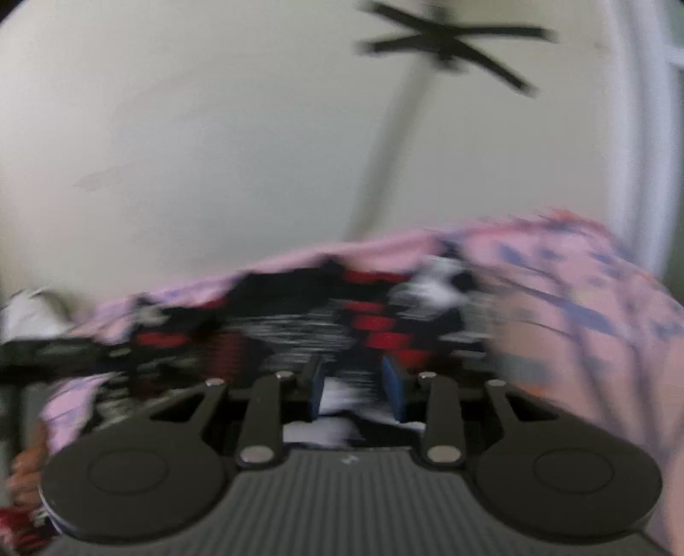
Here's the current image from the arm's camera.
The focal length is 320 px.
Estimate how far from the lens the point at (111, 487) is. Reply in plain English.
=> Roughly 3.7 cm.
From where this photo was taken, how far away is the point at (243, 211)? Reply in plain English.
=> I'd estimate 31.5 cm.
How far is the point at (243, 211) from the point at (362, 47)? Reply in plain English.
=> ~20.5 cm
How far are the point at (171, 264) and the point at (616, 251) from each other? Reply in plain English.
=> It's about 54.1 cm.
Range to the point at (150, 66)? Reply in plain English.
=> It's roughly 22.5 cm from the lens.
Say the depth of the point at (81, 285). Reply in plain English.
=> I'd say 36.1 cm.
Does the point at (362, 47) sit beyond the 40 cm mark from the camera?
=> no
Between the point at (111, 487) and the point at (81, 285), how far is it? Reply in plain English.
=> Straight line: 49.3 cm.
